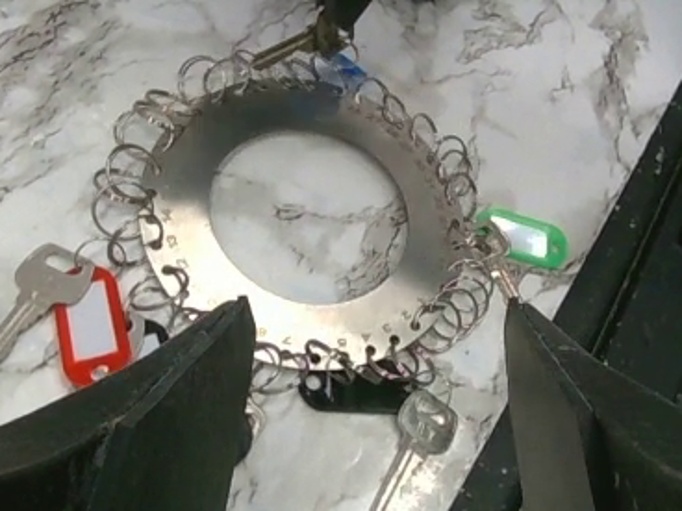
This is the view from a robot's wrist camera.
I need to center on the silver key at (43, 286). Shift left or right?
left

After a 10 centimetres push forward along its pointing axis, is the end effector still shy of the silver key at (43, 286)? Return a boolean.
false

